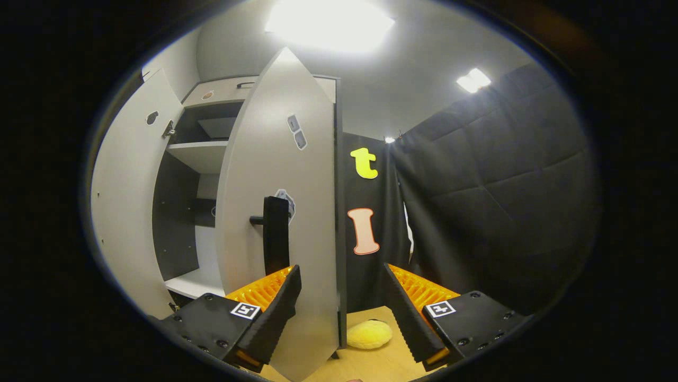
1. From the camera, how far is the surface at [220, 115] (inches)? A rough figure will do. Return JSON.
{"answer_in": 15}
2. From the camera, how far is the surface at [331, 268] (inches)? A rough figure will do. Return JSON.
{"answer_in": 12}
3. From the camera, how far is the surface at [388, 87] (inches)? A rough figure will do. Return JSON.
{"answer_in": 50}
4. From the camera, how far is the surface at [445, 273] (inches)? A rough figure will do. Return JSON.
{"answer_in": 27}
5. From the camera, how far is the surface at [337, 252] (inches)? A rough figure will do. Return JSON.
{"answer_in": 13}
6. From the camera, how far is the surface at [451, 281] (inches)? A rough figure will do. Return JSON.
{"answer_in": 25}
